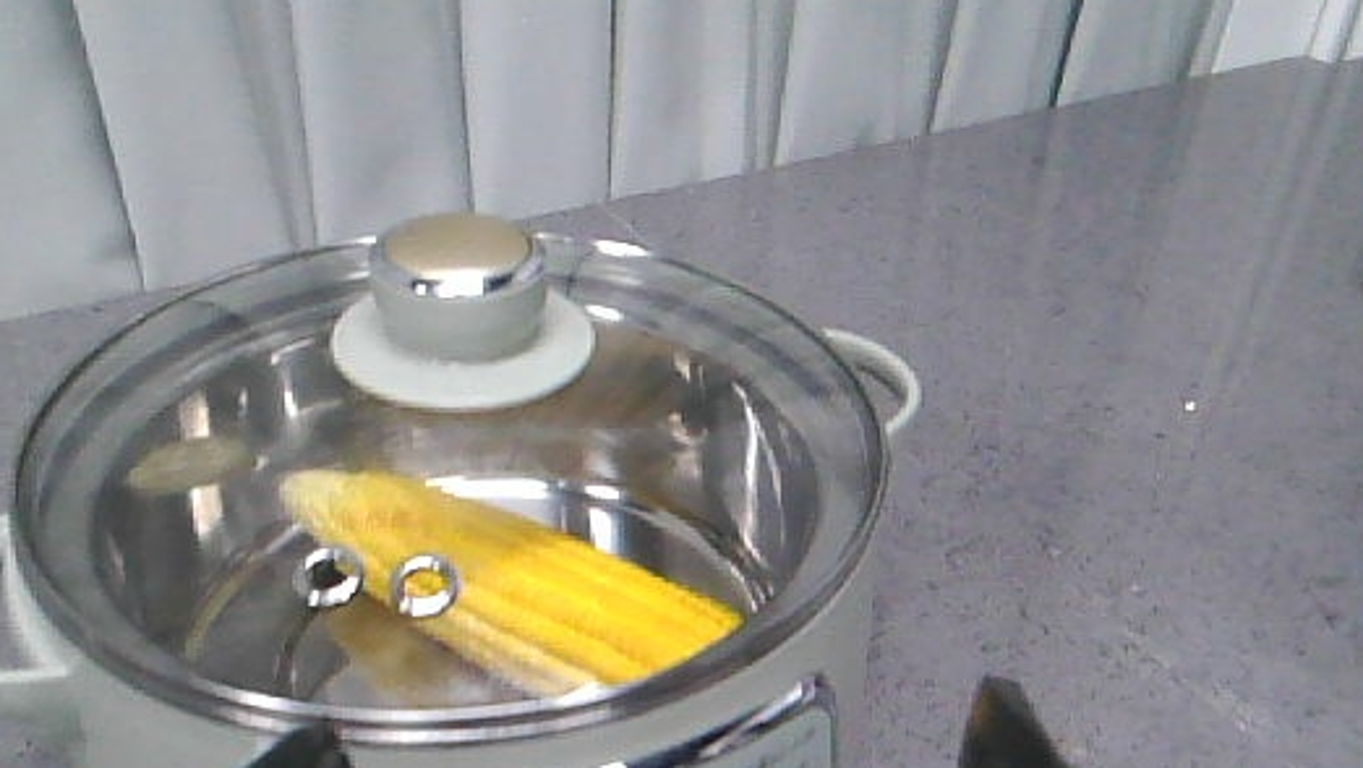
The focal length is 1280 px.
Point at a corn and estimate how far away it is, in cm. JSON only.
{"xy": [552, 615], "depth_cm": 37.3}
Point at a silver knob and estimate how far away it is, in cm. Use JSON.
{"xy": [455, 275], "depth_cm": 31.9}
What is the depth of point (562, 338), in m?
0.345
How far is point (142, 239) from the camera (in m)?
0.674
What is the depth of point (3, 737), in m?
0.446
